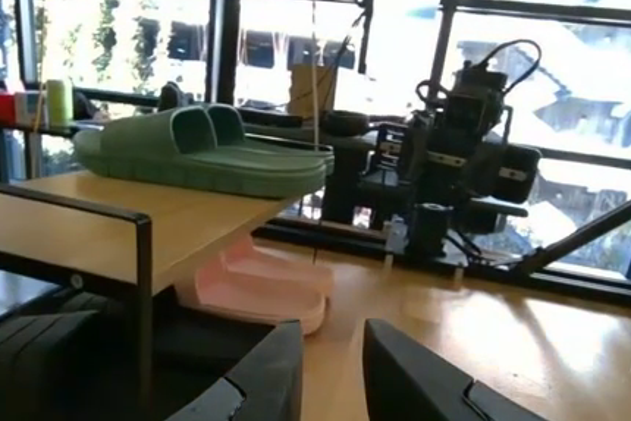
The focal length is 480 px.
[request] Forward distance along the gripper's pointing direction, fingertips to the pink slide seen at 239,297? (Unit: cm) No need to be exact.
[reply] 38 centimetres
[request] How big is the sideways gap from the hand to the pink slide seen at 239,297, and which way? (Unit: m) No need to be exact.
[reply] Left: 0.07 metres
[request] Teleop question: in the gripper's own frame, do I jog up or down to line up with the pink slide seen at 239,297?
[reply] Down
